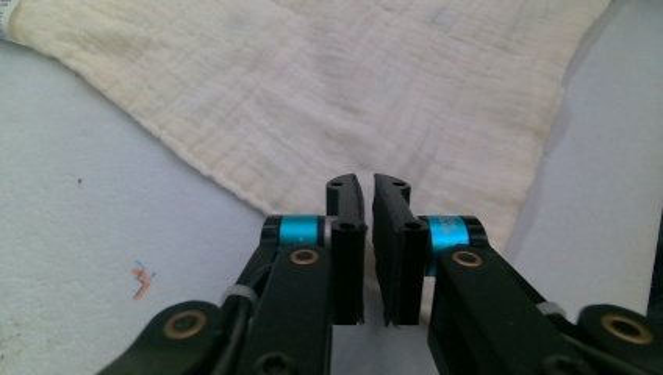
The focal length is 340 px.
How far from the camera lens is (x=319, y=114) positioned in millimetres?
157

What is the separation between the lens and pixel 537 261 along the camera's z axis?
0.404 ft

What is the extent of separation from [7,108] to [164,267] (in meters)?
0.12

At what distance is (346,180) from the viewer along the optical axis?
4.01 inches

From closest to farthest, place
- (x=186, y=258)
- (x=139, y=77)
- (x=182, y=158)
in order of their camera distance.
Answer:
(x=186, y=258) → (x=182, y=158) → (x=139, y=77)

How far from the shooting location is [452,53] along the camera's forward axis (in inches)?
7.11

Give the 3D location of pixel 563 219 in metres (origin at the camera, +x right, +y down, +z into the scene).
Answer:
(0.091, 0.012, 0.132)

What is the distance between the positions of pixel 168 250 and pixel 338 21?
0.15 meters

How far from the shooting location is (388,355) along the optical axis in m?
0.11

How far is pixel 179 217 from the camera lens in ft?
0.42

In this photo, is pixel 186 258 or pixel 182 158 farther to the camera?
pixel 182 158

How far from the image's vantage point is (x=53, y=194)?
5.24 inches

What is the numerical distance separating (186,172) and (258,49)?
0.267 ft

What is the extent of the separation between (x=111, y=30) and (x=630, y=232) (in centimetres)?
26.5

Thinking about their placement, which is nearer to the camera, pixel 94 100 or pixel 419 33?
pixel 94 100

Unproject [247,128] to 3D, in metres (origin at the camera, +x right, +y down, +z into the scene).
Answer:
(-0.038, -0.026, 0.152)

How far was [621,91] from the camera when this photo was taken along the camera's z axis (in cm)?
16.9
